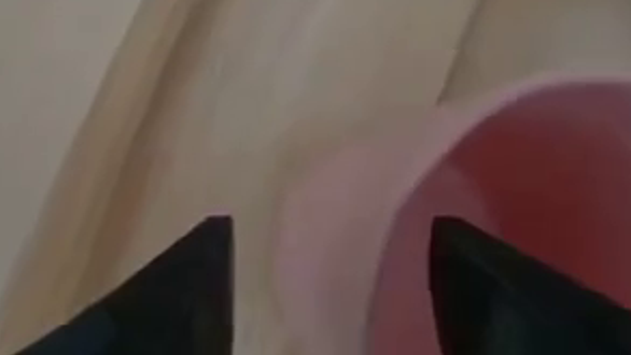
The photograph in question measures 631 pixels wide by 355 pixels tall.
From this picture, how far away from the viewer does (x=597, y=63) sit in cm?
23.3

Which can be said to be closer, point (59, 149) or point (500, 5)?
point (59, 149)

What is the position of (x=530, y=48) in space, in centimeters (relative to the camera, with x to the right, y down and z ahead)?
(6.9, -4.2, 22.6)

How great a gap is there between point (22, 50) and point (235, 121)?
61mm

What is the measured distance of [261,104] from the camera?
0.661 feet

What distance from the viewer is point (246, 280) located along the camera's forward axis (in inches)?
7.94

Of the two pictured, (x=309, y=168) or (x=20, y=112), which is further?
(x=309, y=168)

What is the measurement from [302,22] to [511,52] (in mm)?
69

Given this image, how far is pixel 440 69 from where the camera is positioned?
217mm

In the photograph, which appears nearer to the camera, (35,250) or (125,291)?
(125,291)

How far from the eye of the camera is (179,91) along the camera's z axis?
0.20 metres

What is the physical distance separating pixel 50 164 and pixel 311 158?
0.241 feet

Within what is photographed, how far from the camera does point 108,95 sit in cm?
18.9

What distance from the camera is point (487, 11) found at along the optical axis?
0.724 feet

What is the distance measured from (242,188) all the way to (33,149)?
2.30 inches

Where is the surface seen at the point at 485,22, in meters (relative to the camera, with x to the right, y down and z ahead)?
(0.053, -0.049, 0.221)

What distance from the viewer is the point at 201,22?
0.20 metres

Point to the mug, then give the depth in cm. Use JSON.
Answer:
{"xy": [599, 257], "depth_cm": 17.0}
